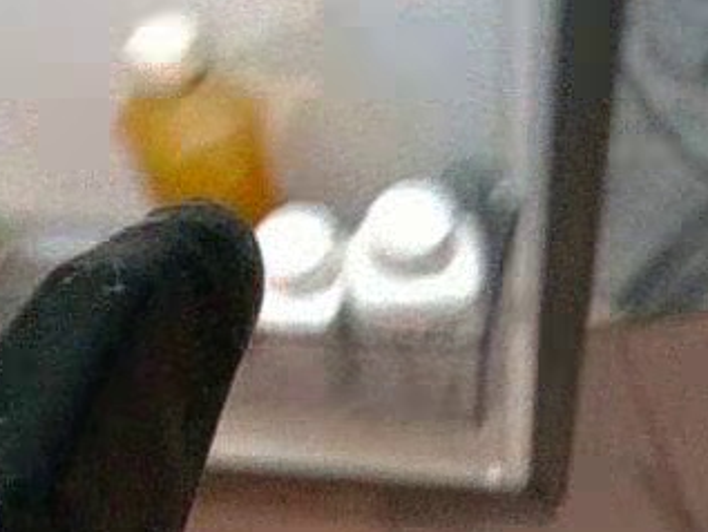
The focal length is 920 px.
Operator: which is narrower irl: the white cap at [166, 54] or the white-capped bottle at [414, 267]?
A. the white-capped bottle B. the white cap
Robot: B
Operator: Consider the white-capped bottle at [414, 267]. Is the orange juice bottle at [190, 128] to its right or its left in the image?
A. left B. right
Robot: A
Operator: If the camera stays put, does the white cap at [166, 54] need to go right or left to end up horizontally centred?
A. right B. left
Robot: A
